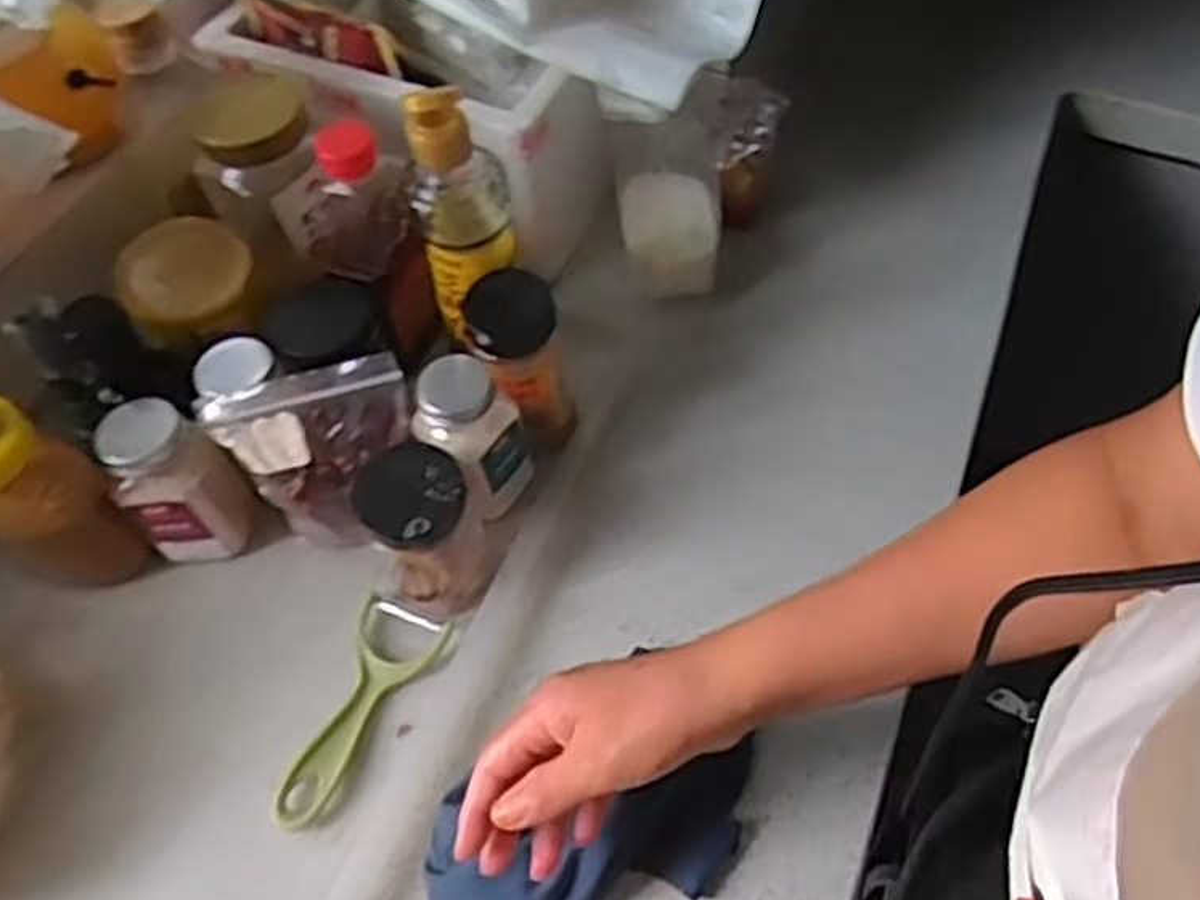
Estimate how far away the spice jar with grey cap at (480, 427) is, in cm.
63.1
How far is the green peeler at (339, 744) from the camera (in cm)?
58.0
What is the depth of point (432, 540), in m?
0.570
